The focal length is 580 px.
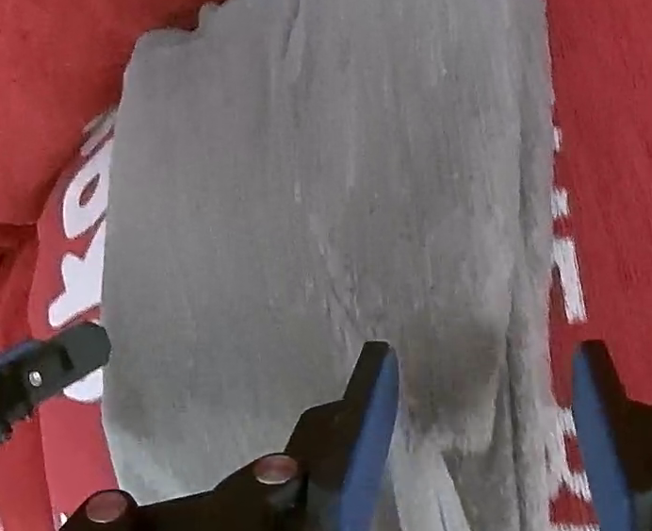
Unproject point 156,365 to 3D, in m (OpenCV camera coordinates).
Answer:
(-0.074, 0.043, 0.242)

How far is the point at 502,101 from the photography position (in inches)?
6.29

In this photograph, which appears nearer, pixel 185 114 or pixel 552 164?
pixel 552 164

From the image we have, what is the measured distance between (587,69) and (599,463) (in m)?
0.137

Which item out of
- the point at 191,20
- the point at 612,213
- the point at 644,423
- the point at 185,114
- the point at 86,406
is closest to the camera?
the point at 644,423

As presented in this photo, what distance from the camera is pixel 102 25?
1.008 feet

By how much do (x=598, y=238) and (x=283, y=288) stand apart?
0.340ft

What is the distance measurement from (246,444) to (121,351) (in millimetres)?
99

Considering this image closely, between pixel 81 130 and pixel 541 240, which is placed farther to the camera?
pixel 81 130

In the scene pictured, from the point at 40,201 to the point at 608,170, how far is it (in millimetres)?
579

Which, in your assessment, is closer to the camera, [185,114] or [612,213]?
[612,213]

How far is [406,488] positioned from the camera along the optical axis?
151 millimetres

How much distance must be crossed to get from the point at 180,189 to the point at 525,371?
16.7 centimetres

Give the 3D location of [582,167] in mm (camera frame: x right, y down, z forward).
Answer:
(80, -31, 169)

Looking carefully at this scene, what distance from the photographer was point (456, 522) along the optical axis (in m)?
0.147

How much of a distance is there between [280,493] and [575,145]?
0.472 feet

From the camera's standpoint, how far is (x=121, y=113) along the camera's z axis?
1.017ft

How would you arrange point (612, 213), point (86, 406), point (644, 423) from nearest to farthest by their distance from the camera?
point (644, 423) < point (612, 213) < point (86, 406)

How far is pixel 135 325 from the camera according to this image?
0.849 feet

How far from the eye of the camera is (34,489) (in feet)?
2.019

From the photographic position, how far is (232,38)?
0.845ft

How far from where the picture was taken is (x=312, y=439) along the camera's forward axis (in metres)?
0.097

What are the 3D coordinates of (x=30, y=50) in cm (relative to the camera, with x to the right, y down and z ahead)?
(-19.2, -12.2, 31.1)
